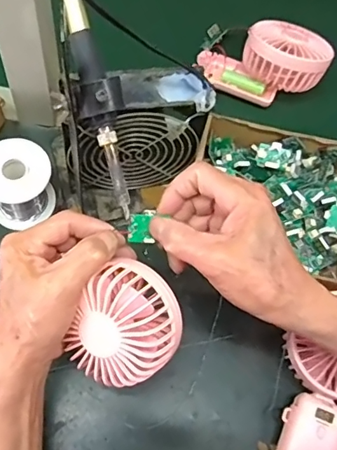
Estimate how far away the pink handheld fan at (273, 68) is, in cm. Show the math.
Opposite edges: (217, 89), (320, 35)
Real span ≈ 12.6 cm
Span in pixels = √((320 - 217)² + (89 - 35)²) = 116 px
Focal length ≈ 480 px
Depth = focal length · real span / span in pixels = 480 · 12.6 / 116 = 52.1 cm
